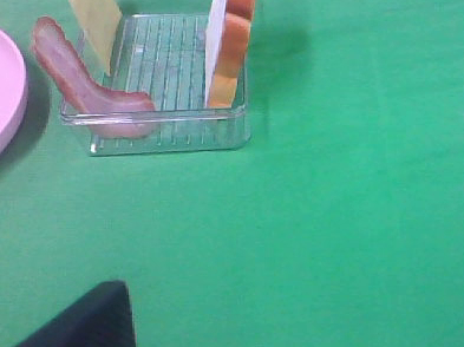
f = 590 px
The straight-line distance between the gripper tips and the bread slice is 12.4 inches.
